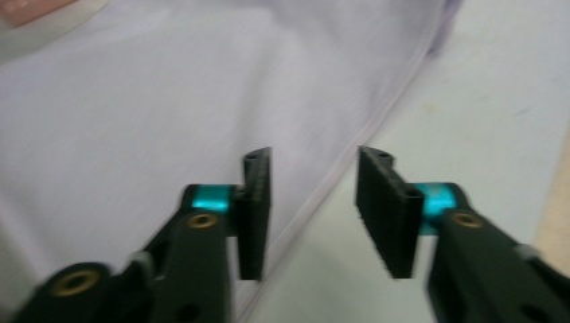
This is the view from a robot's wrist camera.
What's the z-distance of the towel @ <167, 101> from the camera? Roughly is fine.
Roughly 235 mm

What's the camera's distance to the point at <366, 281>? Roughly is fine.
Roughly 131 mm

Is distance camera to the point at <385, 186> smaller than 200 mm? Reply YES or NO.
YES

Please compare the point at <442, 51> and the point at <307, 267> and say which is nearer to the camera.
The point at <307, 267>

